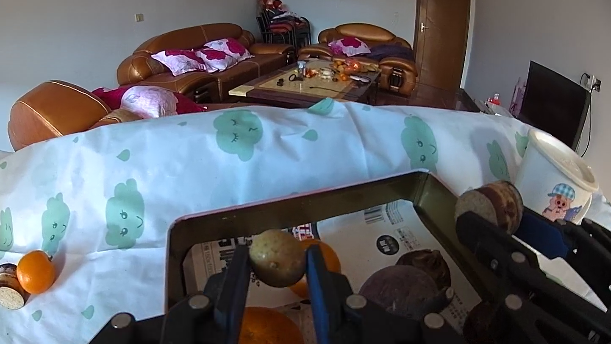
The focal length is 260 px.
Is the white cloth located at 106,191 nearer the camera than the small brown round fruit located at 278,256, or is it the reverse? The small brown round fruit.
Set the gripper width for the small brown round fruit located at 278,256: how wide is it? About 2.3 cm.
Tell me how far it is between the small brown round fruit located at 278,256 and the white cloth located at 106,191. About 18.8 cm.
